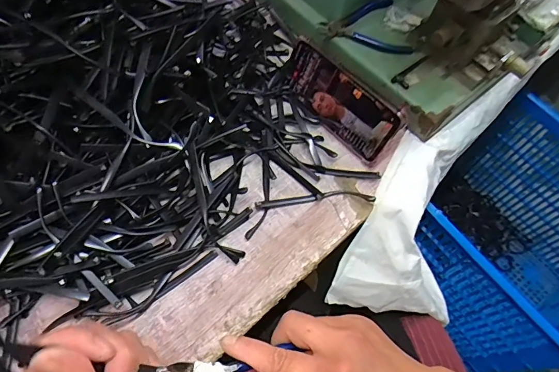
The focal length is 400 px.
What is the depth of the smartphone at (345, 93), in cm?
48.0
